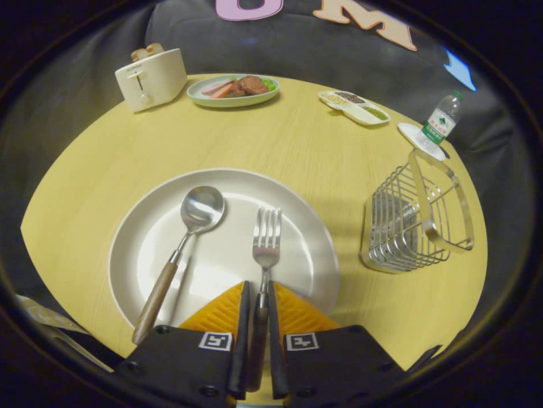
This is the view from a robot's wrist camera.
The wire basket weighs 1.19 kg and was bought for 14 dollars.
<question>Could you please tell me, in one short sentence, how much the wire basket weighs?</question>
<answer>The wire basket weighs 1.19 kg.</answer>
<question>Checking: how far is the divided white dish near (354,106) from my camera right now? Measure in m. Tell me briefly.</question>
<answer>Somewhere near 0.342 m.</answer>
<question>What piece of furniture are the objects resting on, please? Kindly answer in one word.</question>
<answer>Table</answer>
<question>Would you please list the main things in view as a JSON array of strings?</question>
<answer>["toaster", "plate of food", "divided dish", "bottle", "coaster", "wire basket", "large plate", "spoon", "fork", "gripper"]</answer>
<question>Say whether the spoon near (181,249) sits closer to the lens than the large white plate near (305,238) does.</question>
<answer>Yes</answer>
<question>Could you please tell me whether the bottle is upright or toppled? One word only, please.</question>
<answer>Upright</answer>
